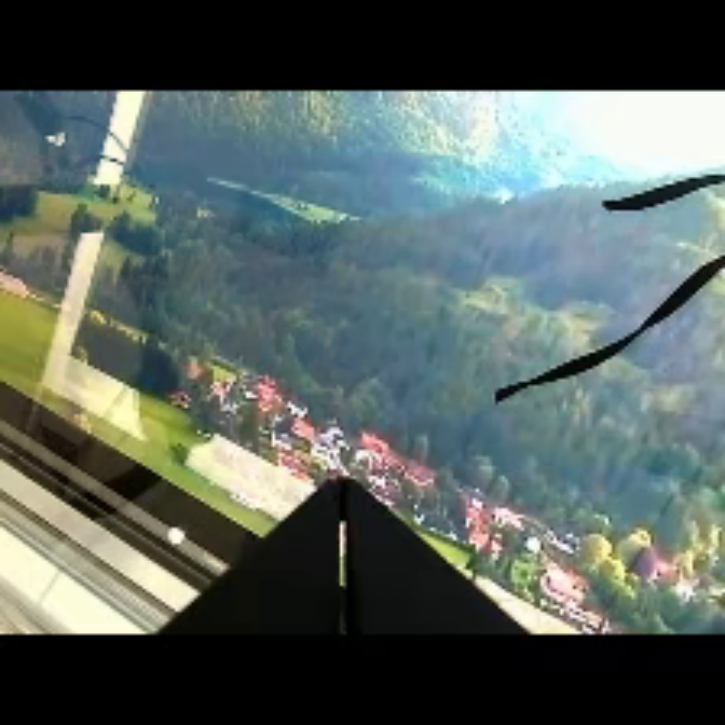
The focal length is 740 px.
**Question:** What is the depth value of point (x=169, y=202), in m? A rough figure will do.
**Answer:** 0.57

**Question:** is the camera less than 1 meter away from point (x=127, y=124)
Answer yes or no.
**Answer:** Yes

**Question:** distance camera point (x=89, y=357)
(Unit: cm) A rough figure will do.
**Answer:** 61

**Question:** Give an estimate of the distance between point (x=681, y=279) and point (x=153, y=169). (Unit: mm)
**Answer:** 386

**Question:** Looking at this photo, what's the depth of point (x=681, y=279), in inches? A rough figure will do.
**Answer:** 16

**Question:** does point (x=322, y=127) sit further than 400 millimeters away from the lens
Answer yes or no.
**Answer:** Yes

